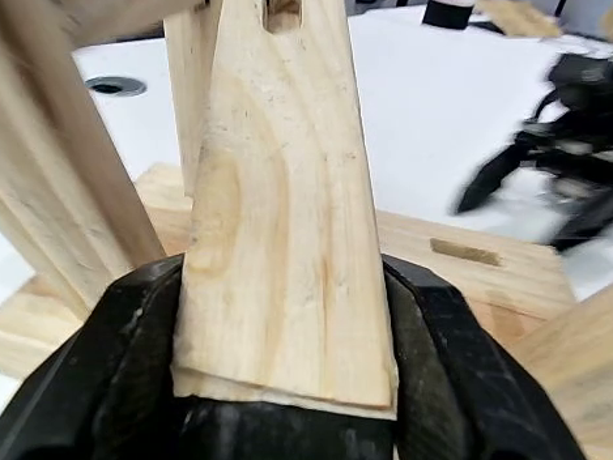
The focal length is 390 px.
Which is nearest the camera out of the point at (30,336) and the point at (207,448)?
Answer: Of the point at (30,336) and the point at (207,448), the shallower in depth is the point at (207,448).
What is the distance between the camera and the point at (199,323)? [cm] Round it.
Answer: Measured from the camera, the point at (199,323) is 7 centimetres away.
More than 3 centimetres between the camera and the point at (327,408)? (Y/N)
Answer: Y
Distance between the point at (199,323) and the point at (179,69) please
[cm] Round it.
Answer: The point at (179,69) lies at a distance from the point at (199,323) of about 15 centimetres.
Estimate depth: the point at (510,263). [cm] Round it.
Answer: Looking through the camera, the point at (510,263) is about 22 centimetres away.
